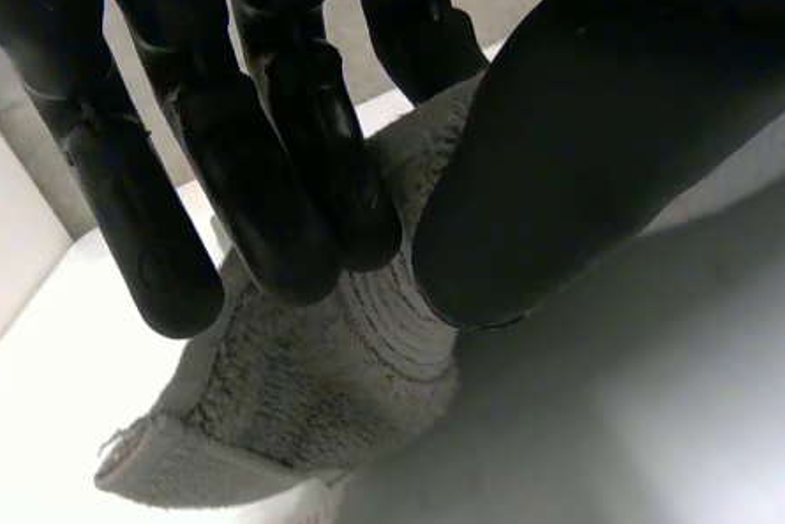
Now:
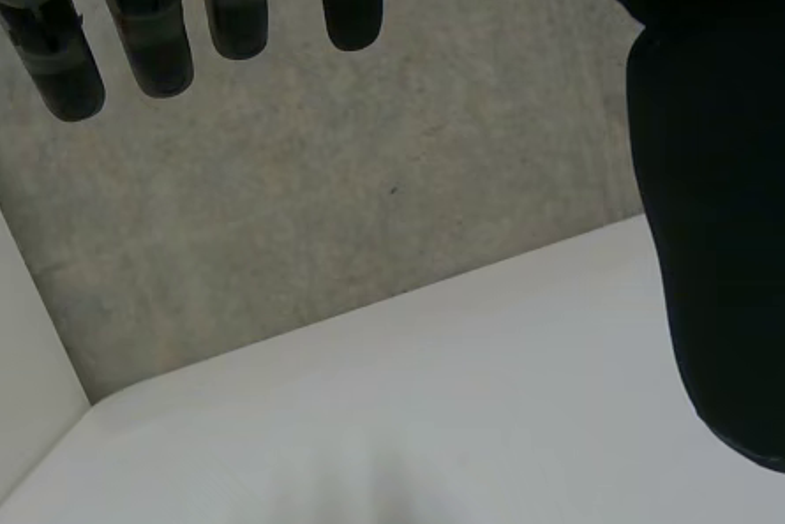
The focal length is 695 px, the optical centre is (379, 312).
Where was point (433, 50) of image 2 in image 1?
out of view
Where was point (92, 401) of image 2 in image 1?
[74, 237]
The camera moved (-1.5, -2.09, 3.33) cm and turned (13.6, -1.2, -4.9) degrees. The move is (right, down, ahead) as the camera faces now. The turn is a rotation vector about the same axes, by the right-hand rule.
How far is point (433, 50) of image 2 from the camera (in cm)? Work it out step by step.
Match in image 1: out of view, so can't triangulate
Estimated depth ≈ 64.5 cm
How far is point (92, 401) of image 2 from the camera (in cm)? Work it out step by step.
Match in image 1: (74, 237)
Lens distortion: small
Without the rotation = (74, 237) rotated by (-13.6, 1.2, 4.9) degrees = (92, 377)
Disparity in y = 377 - 401 = -24 px
Pixels from centre = 377 - 312 = 65 px
Depth = (focal length * move down - pixels from centre * move ahead) / disparity = (695 * (-2.09) - 65 * 3.33) / (-24) = (-1452.55 - 216.45) / (-24) = -1669 / (-24) = 69.5 cm
